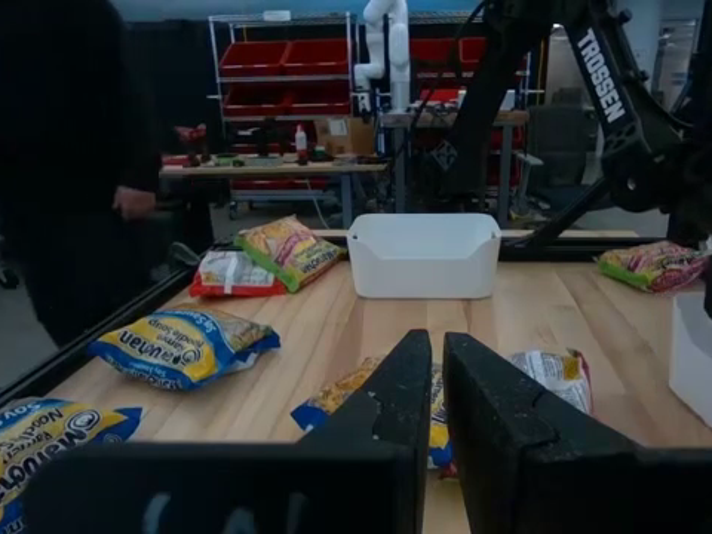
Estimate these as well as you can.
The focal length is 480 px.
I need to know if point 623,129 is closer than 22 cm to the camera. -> No
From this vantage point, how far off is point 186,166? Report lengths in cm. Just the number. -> 335.1
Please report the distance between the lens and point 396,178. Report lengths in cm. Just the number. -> 287.2
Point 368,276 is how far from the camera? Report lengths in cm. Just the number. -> 62.5
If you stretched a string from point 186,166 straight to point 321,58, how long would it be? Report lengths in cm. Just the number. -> 222.2
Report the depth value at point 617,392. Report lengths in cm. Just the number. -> 40.5
